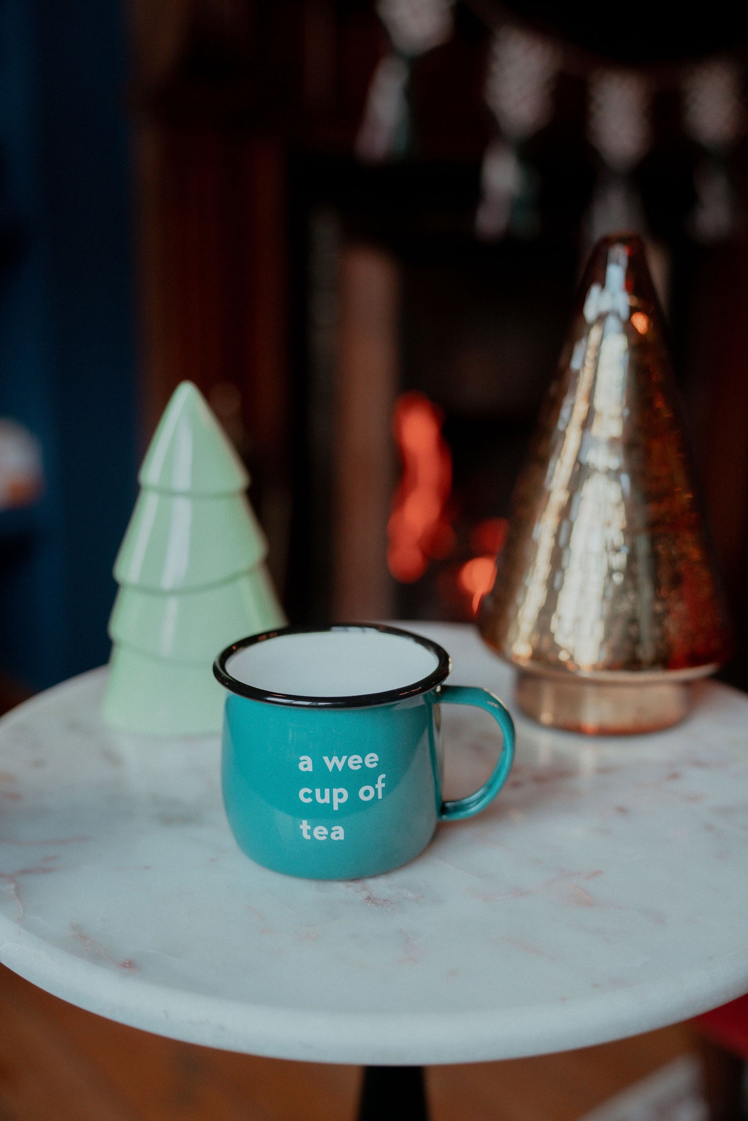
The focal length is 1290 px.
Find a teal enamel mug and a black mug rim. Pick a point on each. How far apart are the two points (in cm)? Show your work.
Teal enamel mug: pixel (341, 746), depth ≈ 44.9 cm
Black mug rim: pixel (332, 699), depth ≈ 44.4 cm
Gap across the image ≈ 1.7 cm
Depth gap = 44.9 - 44.4 = 0.5 cm
Total distance = √(gap across the image² + depth gap²) = √(1.7² + 0.5²) = 1.8 cm
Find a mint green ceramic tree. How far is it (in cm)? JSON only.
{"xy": [184, 576], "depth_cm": 57.4}
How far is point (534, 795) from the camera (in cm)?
52.8
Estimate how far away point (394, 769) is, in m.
0.456
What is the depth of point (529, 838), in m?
0.497
